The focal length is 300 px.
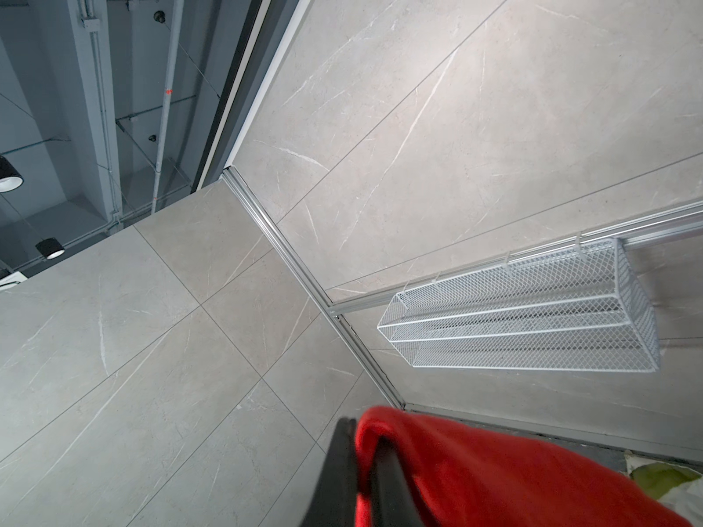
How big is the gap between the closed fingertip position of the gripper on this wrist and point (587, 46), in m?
0.442

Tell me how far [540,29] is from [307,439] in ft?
3.213

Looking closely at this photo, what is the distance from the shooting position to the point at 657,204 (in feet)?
1.170

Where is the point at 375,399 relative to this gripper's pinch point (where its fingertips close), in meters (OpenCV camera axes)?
(0.082, 0.395, 0.935)

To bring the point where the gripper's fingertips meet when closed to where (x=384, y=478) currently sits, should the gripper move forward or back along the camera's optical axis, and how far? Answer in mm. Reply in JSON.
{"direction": "back", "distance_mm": 26}

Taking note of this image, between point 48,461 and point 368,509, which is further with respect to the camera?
point 48,461

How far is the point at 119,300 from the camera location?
0.713 metres

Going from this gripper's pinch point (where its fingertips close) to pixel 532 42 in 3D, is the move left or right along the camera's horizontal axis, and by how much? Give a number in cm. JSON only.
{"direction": "right", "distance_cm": 21.4}

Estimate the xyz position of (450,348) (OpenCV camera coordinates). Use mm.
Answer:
(211, 171, 624)

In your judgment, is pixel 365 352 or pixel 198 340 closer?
pixel 198 340

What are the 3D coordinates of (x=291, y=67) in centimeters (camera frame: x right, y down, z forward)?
(-11.5, -35.6, 57.8)

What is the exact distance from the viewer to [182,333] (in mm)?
764

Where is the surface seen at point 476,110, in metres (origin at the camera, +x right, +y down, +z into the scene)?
(0.180, -0.206, 0.418)

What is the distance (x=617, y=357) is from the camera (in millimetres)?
389

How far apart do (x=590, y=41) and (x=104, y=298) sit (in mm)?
960

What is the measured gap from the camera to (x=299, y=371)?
0.907 m

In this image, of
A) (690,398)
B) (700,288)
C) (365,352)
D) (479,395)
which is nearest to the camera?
(700,288)

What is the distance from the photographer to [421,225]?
0.593 m

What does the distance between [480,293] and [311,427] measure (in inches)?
25.23

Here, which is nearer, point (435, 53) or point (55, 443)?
point (435, 53)

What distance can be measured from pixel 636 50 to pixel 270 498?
1.062 m

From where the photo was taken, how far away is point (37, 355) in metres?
0.621

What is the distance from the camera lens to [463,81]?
1.342ft

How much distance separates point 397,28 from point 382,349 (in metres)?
0.797

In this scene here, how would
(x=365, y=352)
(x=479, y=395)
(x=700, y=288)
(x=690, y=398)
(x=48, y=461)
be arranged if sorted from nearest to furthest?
(x=700, y=288), (x=690, y=398), (x=48, y=461), (x=479, y=395), (x=365, y=352)

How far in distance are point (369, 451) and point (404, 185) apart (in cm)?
52.6

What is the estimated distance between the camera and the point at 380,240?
686 mm
